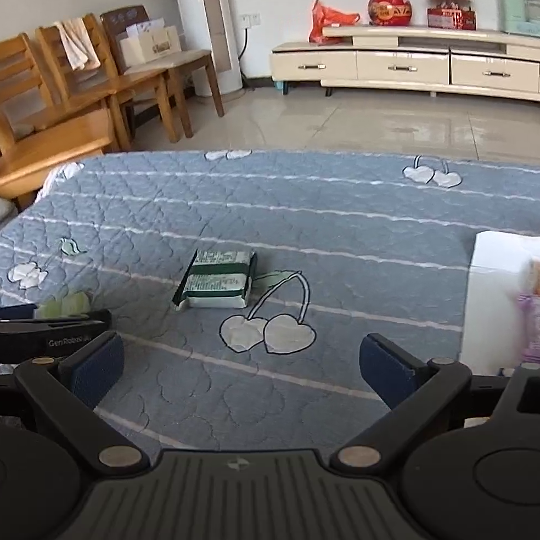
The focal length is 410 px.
the green packet span across: 5 centimeters
closer to viewer the box at pixel (141, 49) vs the green packet: The green packet
